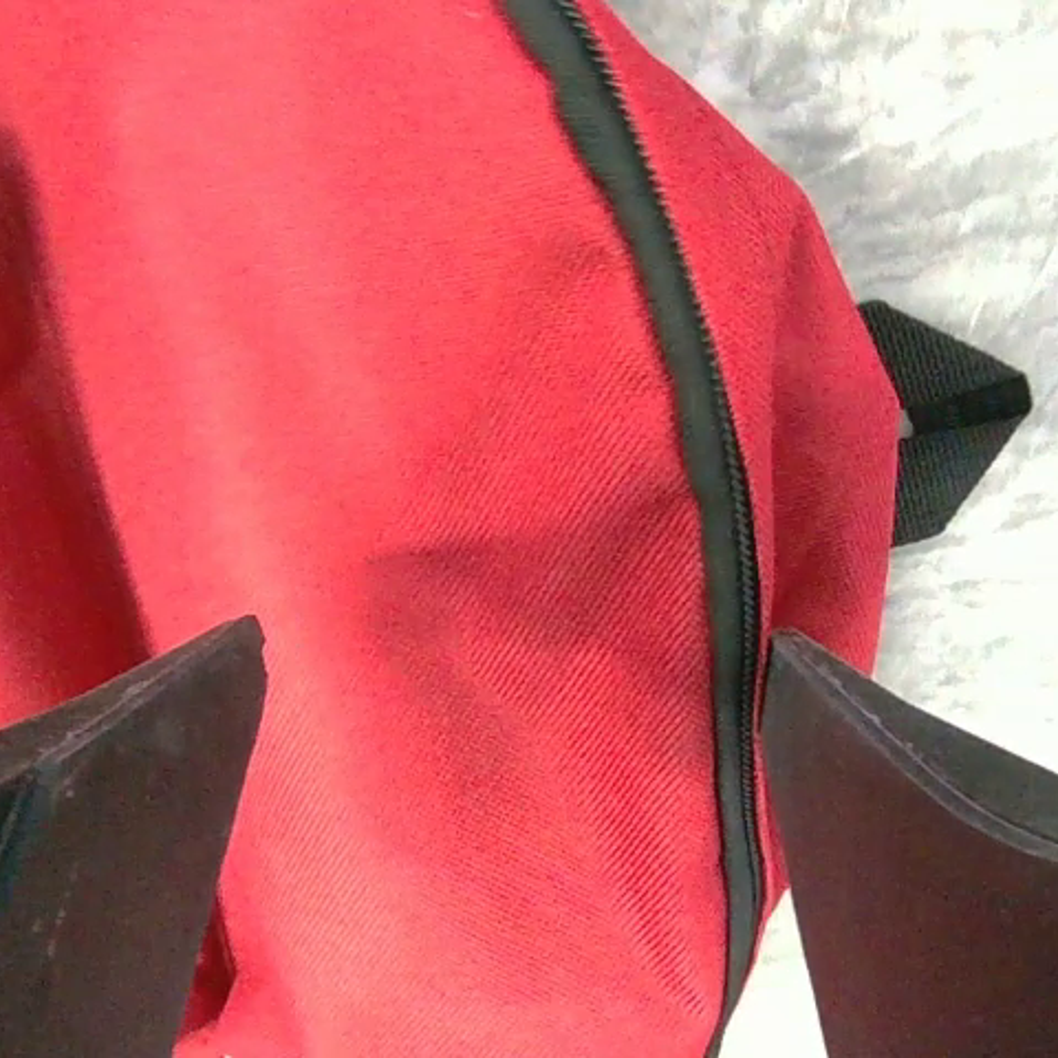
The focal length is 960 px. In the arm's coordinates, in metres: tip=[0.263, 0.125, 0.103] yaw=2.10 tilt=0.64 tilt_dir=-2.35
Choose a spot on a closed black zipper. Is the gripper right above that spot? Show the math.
Closed black zipper: at (693, 441)
Where the gripper would land: (515, 630)
Offset right in the image ≈ 0.028 m
Offset up in the image ≈ 0.034 m
Image right, in the arm's axes = (cos(yaw), sin(yaw)) = (cos(2.10), sin(2.10)) = (-0.505, 0.863)
Image up, in the arm's axes = (-sin(yaw), cos(yaw)) = (-0.863, -0.505)
Move = offset right · image right + offset up · image up = 0.028 · (-0.505, 0.863) + 0.034 · (-0.863, -0.505) = (-0.043, 0.007) m
Goal = tip + move = (0.263, 0.125) + (-0.043, 0.007) = (0.220, 0.132) m
Distance to move = √((-0.043)² + 0.007²) = 0.044 m
Lined up (within 0.02 m)? 0.044 ≥ 0.02, so no
